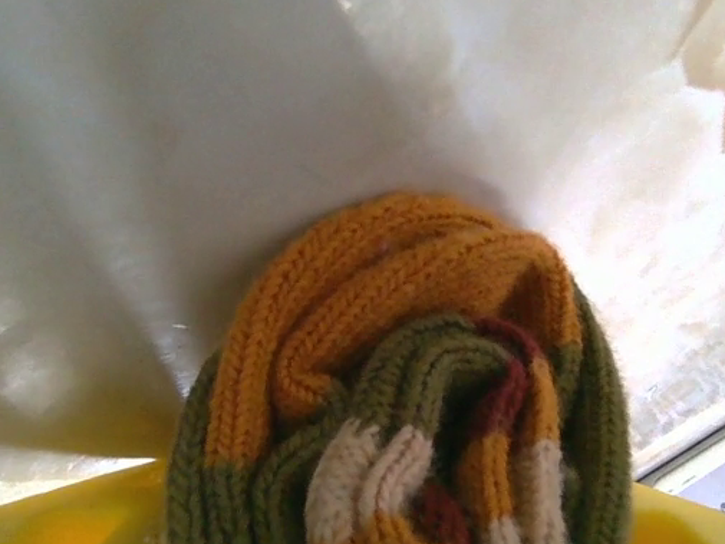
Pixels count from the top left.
<question>Depth to the surface at <233, 376>, please.</question>
<answer>6 cm</answer>
<question>Need depth of the surface at <674, 38> from the camera.</question>
<answer>7 cm</answer>
<question>Determine whether the surface at <582, 194> or the surface at <313, 211> is closer to the camera.</question>
<answer>the surface at <313, 211></answer>
<question>Tell me the distance between the camera and the surface at <653, 523>.</question>
<answer>7 cm</answer>
<question>Let me know the depth of the surface at <688, 68>.</question>
<answer>7 cm</answer>
<question>depth from camera for the surface at <106, 533></question>
<answer>7 cm</answer>
